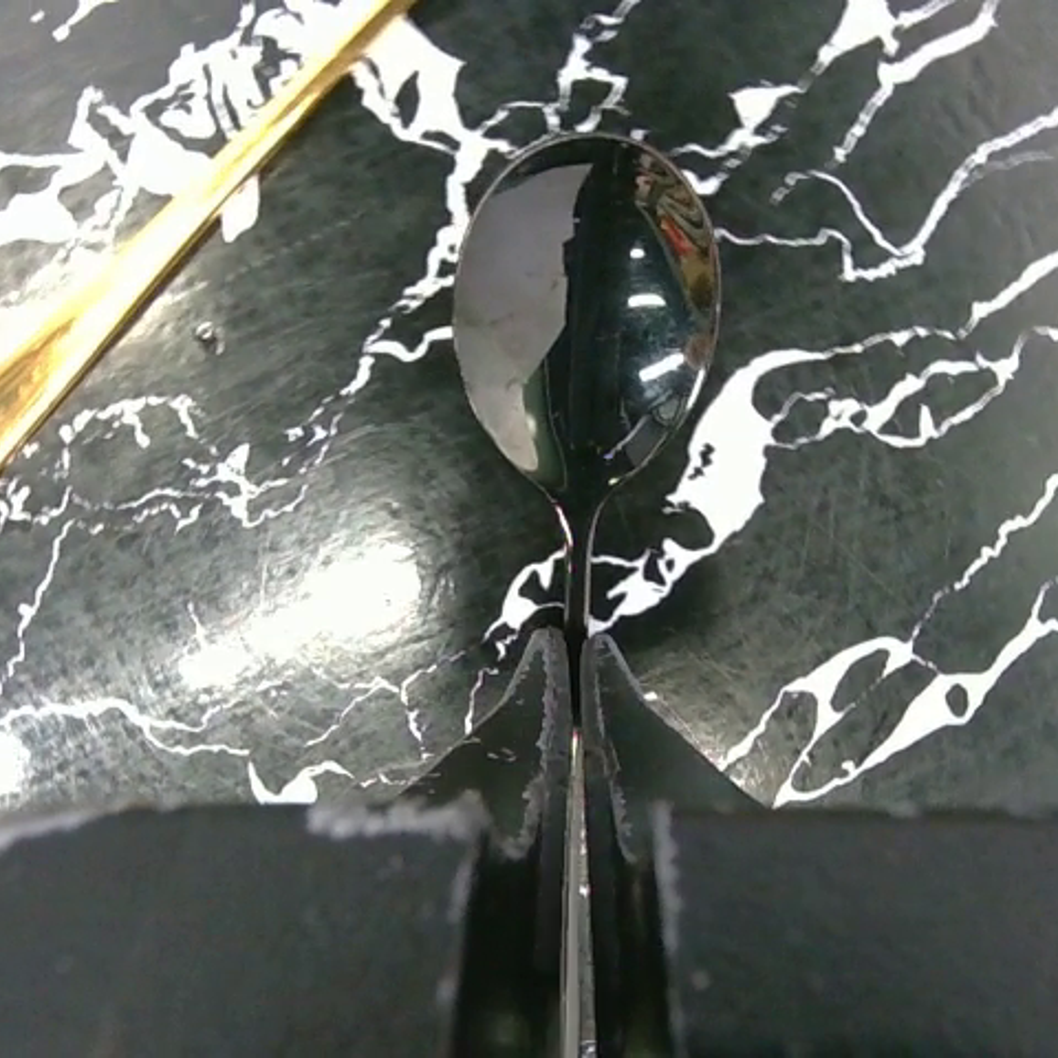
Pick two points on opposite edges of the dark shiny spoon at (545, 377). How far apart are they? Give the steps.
Actual size ≈ 3.5 cm
Edge pixels: (455, 339), (672, 432)
Size in the image = √((672 - 455)² + (432 - 339)²) = 236 px
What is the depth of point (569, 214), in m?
0.116
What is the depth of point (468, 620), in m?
0.150
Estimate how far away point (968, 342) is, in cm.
14.3
